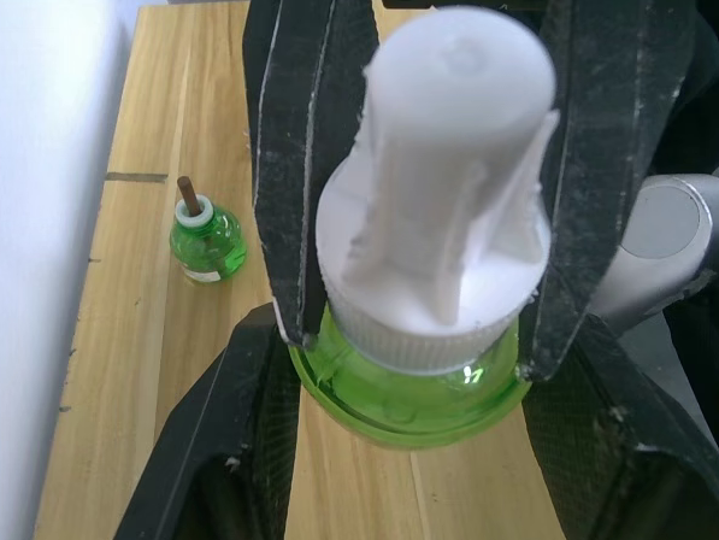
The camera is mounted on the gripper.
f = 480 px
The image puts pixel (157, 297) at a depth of 12.3 in.
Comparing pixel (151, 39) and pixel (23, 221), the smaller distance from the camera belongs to pixel (23, 221).
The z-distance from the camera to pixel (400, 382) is 2.8 in.
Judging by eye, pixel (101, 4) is 15.9 in from the camera.
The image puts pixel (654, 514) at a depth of 2.3 in.
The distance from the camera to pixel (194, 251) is 11.5 in.
